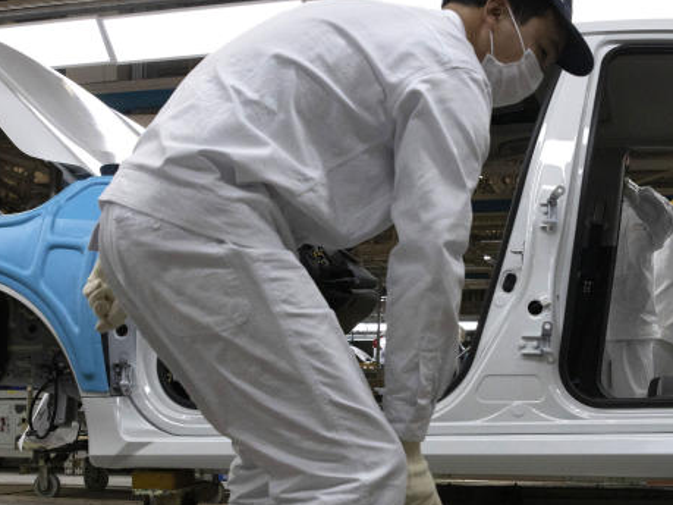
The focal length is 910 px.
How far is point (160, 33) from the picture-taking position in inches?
244

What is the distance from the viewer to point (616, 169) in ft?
12.2

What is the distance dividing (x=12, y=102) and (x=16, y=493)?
401 cm

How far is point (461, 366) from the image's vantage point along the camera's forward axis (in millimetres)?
2746

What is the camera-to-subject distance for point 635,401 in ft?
8.25

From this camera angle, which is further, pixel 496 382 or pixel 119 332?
pixel 119 332

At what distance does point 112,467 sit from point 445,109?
2089 mm

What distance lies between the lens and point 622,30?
9.16 feet

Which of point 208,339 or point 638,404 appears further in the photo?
point 638,404

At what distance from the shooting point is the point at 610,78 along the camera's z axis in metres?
3.22

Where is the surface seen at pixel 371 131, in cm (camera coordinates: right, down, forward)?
(7, -21, 166)

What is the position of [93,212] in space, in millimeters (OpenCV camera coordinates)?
(-832, -131, 3378)

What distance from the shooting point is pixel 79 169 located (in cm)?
358

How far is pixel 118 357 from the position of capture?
3.17 metres

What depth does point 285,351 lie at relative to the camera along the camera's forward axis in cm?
154

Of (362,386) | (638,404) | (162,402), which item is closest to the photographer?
(362,386)

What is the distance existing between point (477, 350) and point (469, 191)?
121cm

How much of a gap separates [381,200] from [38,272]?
199 cm

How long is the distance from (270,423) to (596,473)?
127 centimetres

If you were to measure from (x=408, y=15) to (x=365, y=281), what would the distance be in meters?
1.88

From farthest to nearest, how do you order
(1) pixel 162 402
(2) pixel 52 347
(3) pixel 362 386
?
1. (2) pixel 52 347
2. (1) pixel 162 402
3. (3) pixel 362 386

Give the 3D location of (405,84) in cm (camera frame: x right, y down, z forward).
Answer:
(12, -28, 159)
